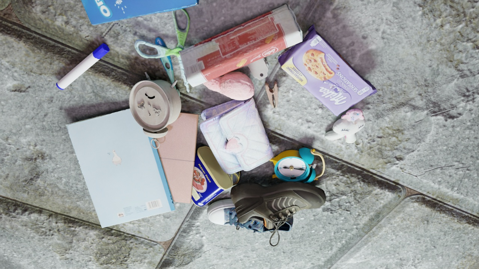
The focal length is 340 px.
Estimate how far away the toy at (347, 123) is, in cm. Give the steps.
Edges: (358, 108), (332, 140)
True size ≈ 9.1 cm
Size in pixels = √((358 − 332)² + (140 − 108)²) = 41 px
Distance from the camera = focal length × true size / size in pixels = 340 × 9.1 / 41 = 75.5 cm
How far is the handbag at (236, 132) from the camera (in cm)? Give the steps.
Edges: (223, 103), (247, 171)
True size ≈ 16.2 cm
Size in pixels = √((247 − 223)² + (171 − 103)²) = 72 px
Distance from the camera = focal length × true size / size in pixels = 340 × 16.2 / 72 = 76.5 cm
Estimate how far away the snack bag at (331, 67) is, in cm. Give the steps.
Edges: (294, 44), (354, 104)
True size ≈ 16.8 cm
Size in pixels = √((354 − 294)² + (104 − 44)²) = 85 px
Distance from the camera = focal length × true size / size in pixels = 340 × 16.8 / 85 = 67.2 cm
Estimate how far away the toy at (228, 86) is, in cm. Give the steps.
Edges: (211, 79), (252, 96)
True size ≈ 8.9 cm
Size in pixels = √((252 − 211)² + (96 − 79)²) = 44 px
Distance from the camera = focal length × true size / size in pixels = 340 × 8.9 / 44 = 68.8 cm
